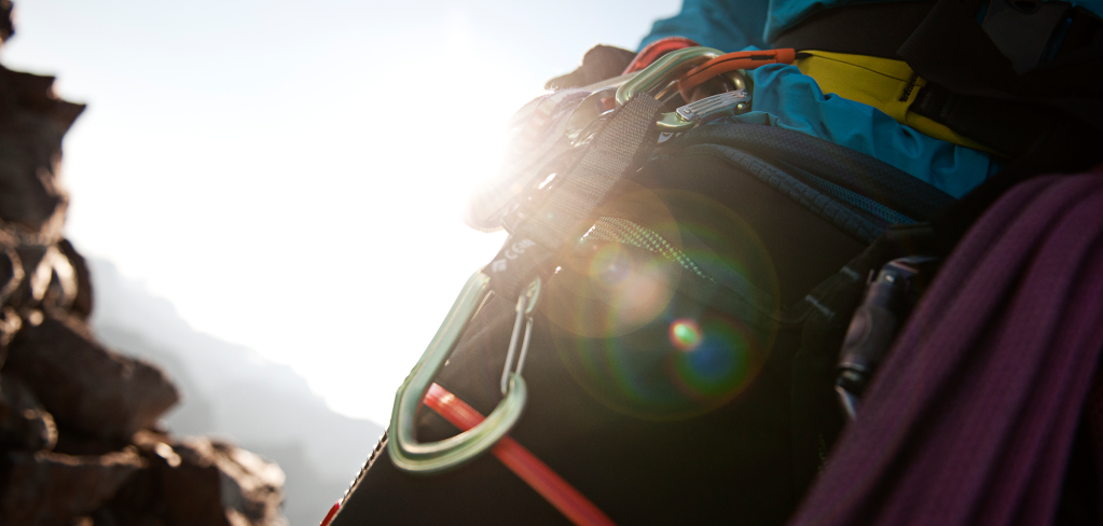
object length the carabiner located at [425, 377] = 89 mm
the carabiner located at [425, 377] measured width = 51 mm
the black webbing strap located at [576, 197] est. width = 21 mm
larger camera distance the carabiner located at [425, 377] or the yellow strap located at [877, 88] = the yellow strap
